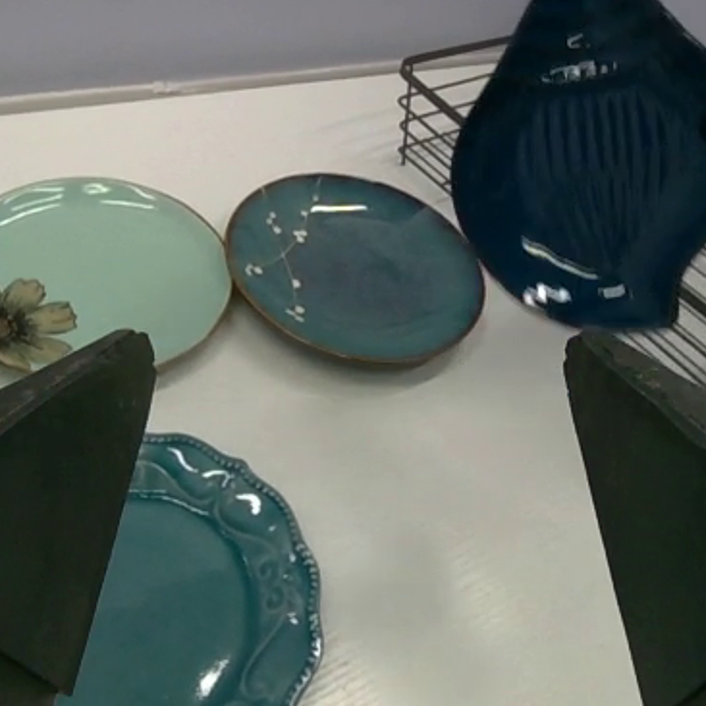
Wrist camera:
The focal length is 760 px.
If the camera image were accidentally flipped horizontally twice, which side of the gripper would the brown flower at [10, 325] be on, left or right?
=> Left.
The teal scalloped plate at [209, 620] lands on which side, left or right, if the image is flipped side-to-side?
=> Right.
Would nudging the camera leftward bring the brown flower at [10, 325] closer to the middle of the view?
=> Yes.
